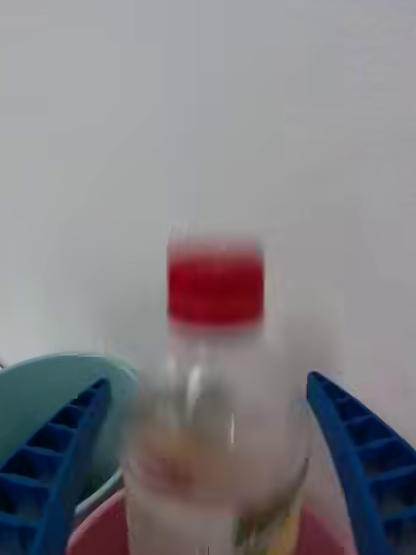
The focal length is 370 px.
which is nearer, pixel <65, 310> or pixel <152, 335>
Pixel <152, 335>.

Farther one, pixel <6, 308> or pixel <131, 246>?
Pixel <6, 308>.

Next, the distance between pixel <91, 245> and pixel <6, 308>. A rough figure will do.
About 284 millimeters.

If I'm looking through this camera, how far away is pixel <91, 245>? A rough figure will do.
About 296 millimeters.

